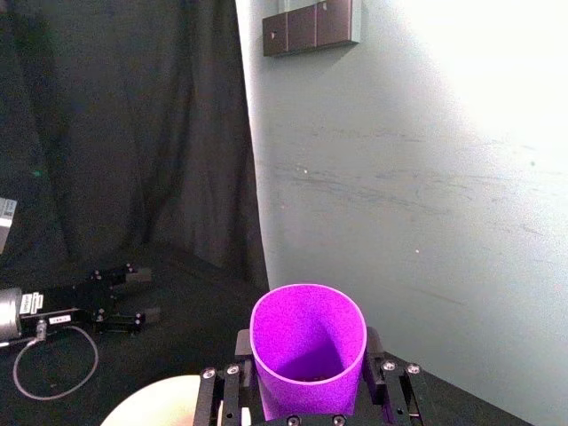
How far back from the lens is the dark curtain seen at (116, 133) (centimetres)? Number only. 82.0
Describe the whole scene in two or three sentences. A bright purple, open-topped cup sits between the fingers of a black gripper at the bottom of the view, with part of a pale round object just behind it. Black cloth hangs and spreads across the left side, where a second robot gripper with a looped cable can be seen. On the right is a scuffed light grey wall with dark rectangular panels mounted near the top.
what depth is the cup seen at (306, 341) at
Give it in centimetres. Number only. 17.3
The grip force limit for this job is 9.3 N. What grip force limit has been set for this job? The grip force limit is 9.3 N.
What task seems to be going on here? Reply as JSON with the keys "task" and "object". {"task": "holding or moving a cup with a robot gripper", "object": "purple cup"}
Which is at less depth: the point at (209, 233) or the point at (145, 129)? point at (145, 129)
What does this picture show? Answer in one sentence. A robot gripper holds a bright purple cup in front of a grey wall and black cloth, with another robot gripper off to the left.
Compute the depth of the point at (454, 374) in camera coordinates. Give it in centimetres. Number only. 75.1
